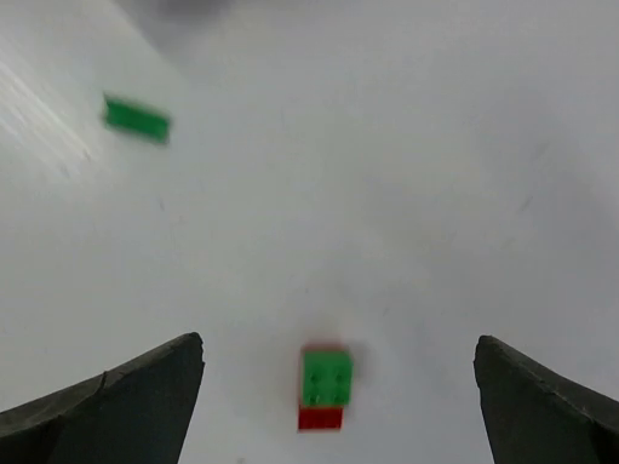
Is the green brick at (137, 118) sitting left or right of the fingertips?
left
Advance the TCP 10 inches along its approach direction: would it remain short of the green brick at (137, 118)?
No
